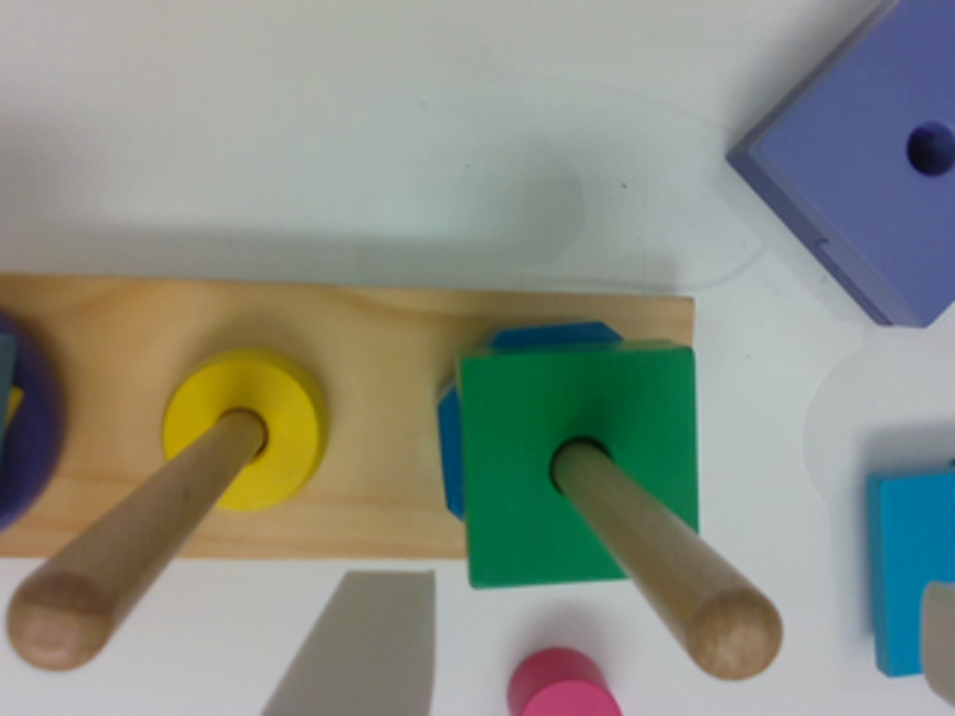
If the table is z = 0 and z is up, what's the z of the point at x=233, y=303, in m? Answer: 0.020
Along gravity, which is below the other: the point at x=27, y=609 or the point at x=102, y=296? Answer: point at x=102, y=296
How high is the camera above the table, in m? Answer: 0.307
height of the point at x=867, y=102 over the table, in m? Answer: 0.027
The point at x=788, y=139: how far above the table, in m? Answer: 0.026
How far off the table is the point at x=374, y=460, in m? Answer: 0.020
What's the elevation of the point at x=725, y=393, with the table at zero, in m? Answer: 0.000
